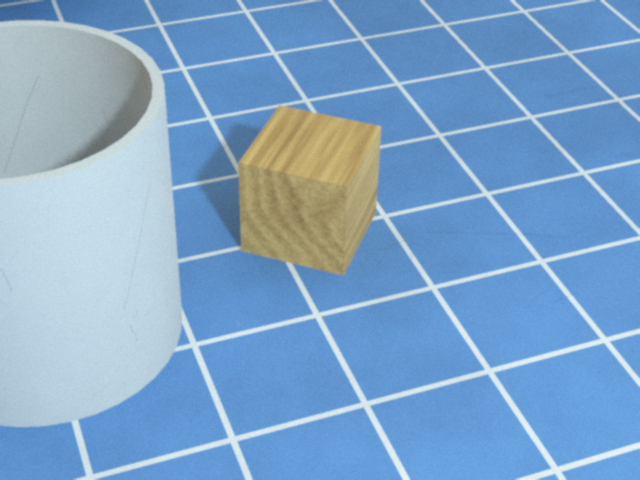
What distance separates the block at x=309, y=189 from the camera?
~35 centimetres.

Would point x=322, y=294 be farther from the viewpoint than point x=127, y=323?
Yes.

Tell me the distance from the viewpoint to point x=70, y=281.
~28 centimetres.

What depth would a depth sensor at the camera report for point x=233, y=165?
~41 centimetres.

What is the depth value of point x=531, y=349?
~34 centimetres.

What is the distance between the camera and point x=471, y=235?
~38 centimetres.

